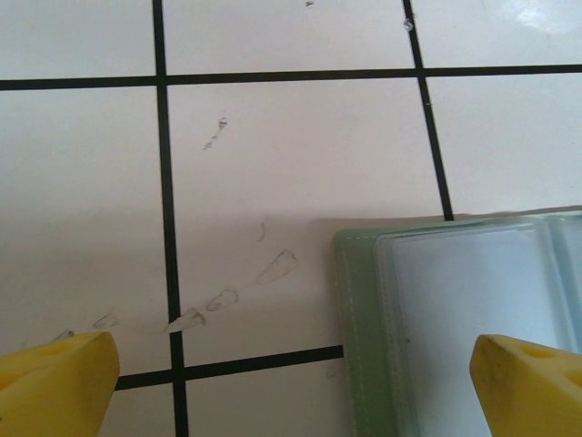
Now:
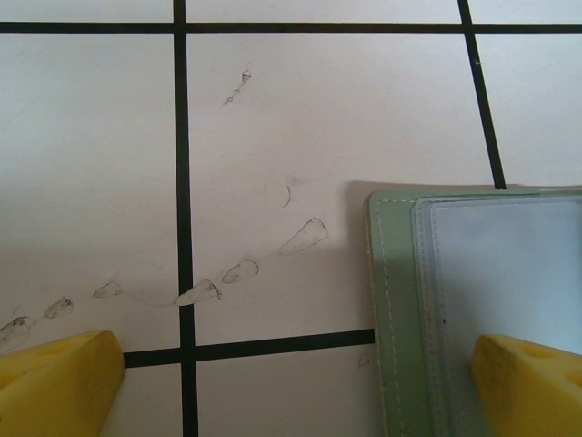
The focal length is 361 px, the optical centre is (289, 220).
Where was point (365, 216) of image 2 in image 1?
[330, 247]
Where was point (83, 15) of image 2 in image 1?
[73, 71]
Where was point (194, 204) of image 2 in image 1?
[179, 242]
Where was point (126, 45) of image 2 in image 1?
[114, 97]
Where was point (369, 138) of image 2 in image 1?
[333, 177]
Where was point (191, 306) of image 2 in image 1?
[180, 332]
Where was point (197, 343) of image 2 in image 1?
[186, 365]
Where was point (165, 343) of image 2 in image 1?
[158, 366]
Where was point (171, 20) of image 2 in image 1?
[153, 73]
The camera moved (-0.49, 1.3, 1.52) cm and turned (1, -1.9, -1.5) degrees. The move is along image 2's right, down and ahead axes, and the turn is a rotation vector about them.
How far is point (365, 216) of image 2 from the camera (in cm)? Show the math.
Match in image 1: (330, 247)
Lens distortion: small
With the camera's turn undone = (330, 247) rotated by (-1, 1.9, 1.5) degrees = (341, 255)
Shift in y = 255 - 216 = 39 px
Pixels from centre = 255 - 220 = 35 px
Depth = (focal length · move down - pixels from centre · move ahead) / shift = (361 · 1.3 - 35 · 1.52) / 39 = (469.3 - 53.2) / 39 = 416.1 / 39 = 10.7 cm
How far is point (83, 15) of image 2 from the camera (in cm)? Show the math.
Match in image 1: (73, 71)
Lens distortion: small
With the camera's turn undone = (73, 71) rotated by (-1, 1.9, 1.5) degrees = (94, 76)
Shift in y = 76 - 15 = 61 px
Pixels from centre = 76 - 220 = -144 px
Depth = (focal length · move down - pixels from centre · move ahead) / shift = (361 · 1.3 - (-144) · 1.52) / 61 = (469.3 - (-218.88)) / 61 = 688.18 / 61 = 11.3 cm
